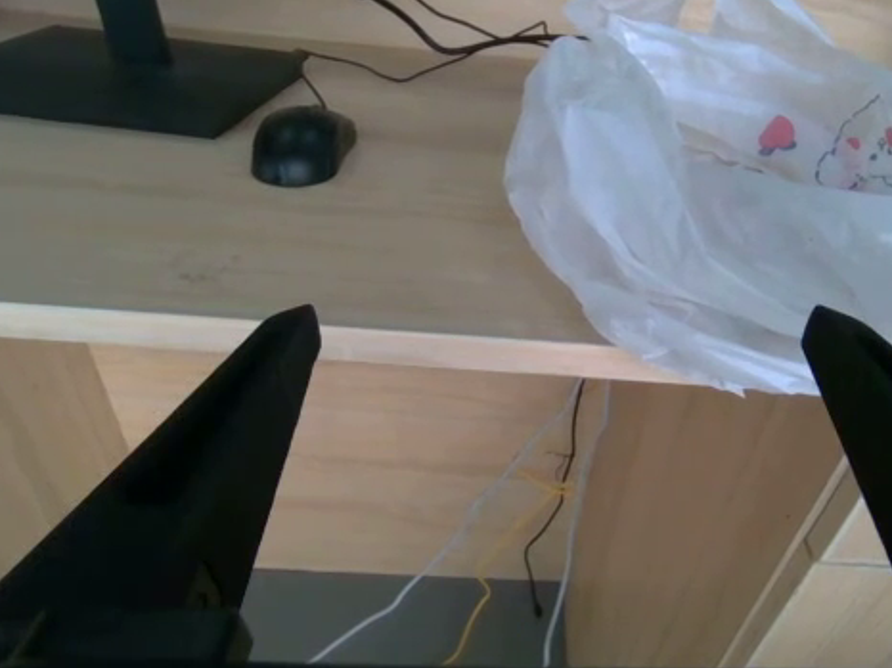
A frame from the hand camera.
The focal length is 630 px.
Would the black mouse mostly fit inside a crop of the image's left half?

Yes.

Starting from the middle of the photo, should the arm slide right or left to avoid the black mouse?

Right.

